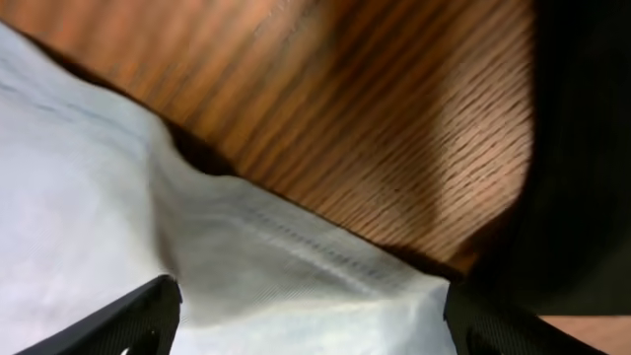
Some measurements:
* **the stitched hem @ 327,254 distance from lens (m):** 0.116
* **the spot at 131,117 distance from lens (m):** 0.092
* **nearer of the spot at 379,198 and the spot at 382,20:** spot at 382,20
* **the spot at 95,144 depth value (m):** 0.098
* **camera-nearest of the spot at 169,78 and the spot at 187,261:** spot at 169,78
